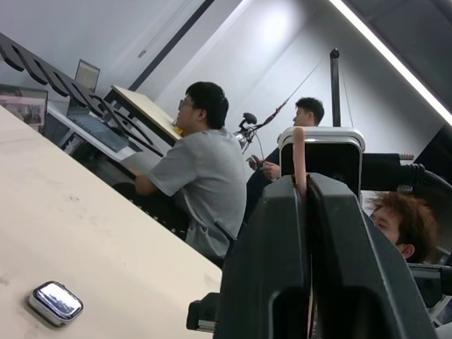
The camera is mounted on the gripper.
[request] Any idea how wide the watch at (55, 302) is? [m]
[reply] 0.038 m
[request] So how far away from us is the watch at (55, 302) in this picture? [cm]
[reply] Somewhere near 26.5 cm.
